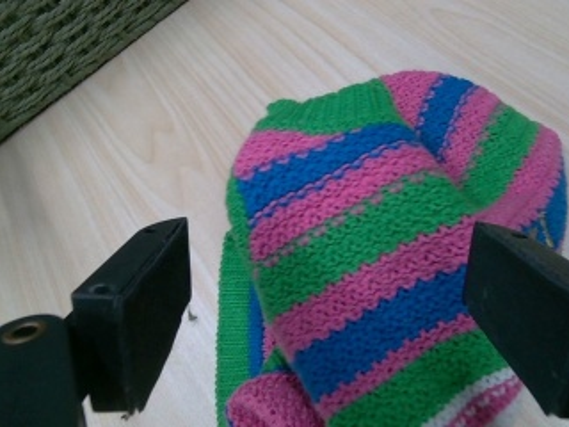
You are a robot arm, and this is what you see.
(1) Compare the depth of the spot at <251, 98> and the knit seen at <376, 258>. Which is farther?
Solution: spot at <251, 98>
(2) How far away from the viewer does the spot at <310, 305> sit, in metres? Just the number.
Solution: 0.117
(3) Depth check: which is nearer the camera, the spot at <445, 20> or the spot at <420, 214>?
Solution: spot at <420, 214>
(4) Does the spot at <2, 321> sit beyond the 0.1 m mark from the camera? Write 1 for yes and 0 for no.
Solution: 1
